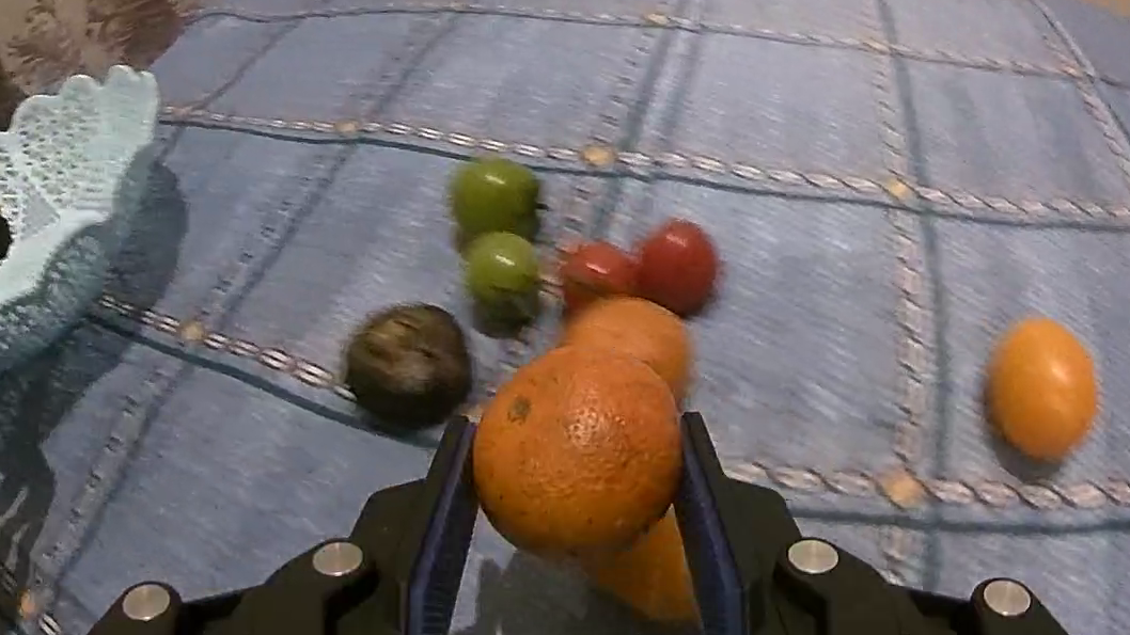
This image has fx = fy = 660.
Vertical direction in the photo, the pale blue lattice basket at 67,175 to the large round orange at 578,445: down.
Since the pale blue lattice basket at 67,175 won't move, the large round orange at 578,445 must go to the left in the image to meet it.
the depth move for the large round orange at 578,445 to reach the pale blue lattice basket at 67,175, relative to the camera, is farther
